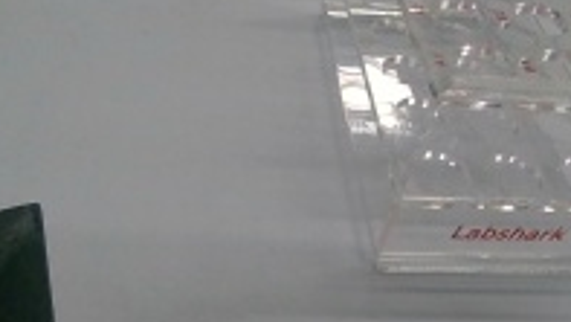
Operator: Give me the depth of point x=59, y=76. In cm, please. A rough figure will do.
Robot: Roughly 25 cm from the viewpoint.
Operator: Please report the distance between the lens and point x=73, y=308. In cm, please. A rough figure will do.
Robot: It's 18 cm away.
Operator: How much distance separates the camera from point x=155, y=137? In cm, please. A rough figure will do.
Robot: Around 23 cm.
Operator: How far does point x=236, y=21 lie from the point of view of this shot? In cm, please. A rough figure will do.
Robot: Point x=236, y=21 sits about 30 cm away.
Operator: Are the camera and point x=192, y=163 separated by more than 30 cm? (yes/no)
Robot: No.
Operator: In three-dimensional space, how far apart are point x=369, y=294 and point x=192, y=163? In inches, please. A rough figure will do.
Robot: Best guess: 3 in.
